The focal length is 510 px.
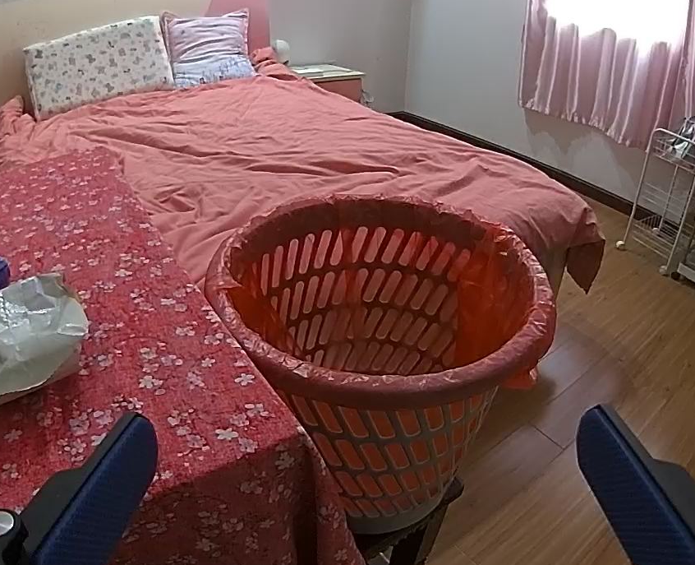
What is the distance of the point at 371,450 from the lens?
0.35 m

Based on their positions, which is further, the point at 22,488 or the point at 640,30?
the point at 640,30

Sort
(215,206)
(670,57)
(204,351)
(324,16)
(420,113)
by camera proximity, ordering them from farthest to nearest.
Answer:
(420,113), (324,16), (670,57), (215,206), (204,351)

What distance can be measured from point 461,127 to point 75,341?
10.263ft

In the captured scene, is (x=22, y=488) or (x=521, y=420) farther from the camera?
(x=521, y=420)

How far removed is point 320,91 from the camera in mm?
2054

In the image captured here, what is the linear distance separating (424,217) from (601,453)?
43.3 cm

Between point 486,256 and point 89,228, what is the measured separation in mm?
381

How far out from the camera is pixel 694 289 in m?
1.74

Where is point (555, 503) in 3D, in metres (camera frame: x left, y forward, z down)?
(-0.457, 0.987, 0.496)

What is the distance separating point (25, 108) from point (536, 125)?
263.7 cm

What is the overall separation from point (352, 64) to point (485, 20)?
0.88 meters

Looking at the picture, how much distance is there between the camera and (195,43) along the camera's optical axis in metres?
2.19

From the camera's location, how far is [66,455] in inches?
8.89

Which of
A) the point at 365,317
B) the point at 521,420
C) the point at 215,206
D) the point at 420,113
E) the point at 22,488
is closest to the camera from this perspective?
the point at 22,488

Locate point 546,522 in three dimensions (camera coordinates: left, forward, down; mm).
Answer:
(-423, 948, 521)

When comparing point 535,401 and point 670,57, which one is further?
point 670,57

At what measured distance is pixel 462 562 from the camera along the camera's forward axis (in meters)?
0.88

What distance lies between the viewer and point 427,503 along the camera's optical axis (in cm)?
45.9

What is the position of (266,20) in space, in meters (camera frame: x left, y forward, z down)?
(0.447, 2.447, -1.395)

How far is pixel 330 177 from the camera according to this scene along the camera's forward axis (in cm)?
124.6

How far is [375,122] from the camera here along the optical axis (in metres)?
1.72

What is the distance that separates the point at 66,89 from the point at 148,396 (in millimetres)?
2113
